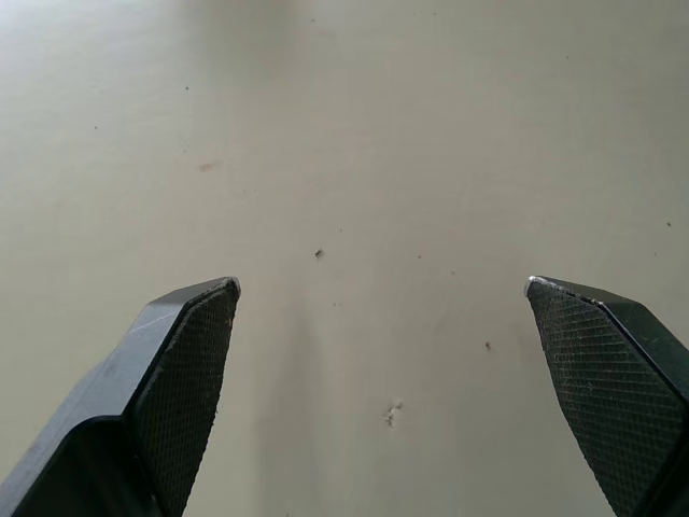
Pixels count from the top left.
Which one's further back, point (x=266, y=413) or point (x=272, y=213)? Answer in a sentence.
Of point (x=266, y=413) and point (x=272, y=213), the one sitting further away is point (x=272, y=213).

Which one's further back, point (x=181, y=331) or point (x=325, y=436)? Answer in a sentence.
Of point (x=181, y=331) and point (x=325, y=436), the one sitting further away is point (x=325, y=436).

Which one's further back, point (x=311, y=234) or point (x=462, y=360)? Answer in a sentence.
Of point (x=311, y=234) and point (x=462, y=360), the one sitting further away is point (x=311, y=234).

Estimate how far from the lens point (x=424, y=290) is. I need it in cm. Answer in a sentence.
The camera sees point (x=424, y=290) at a depth of 15.0 centimetres.

